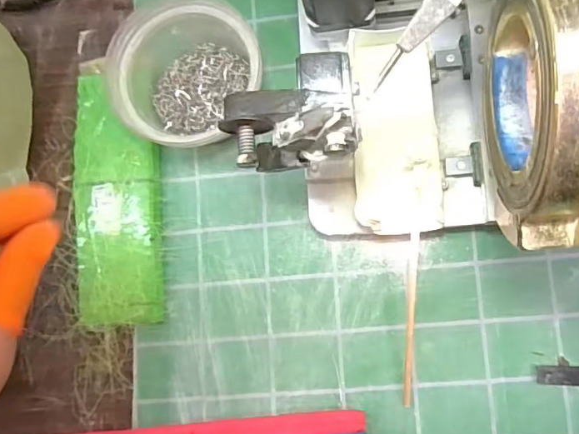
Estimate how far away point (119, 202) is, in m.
0.344
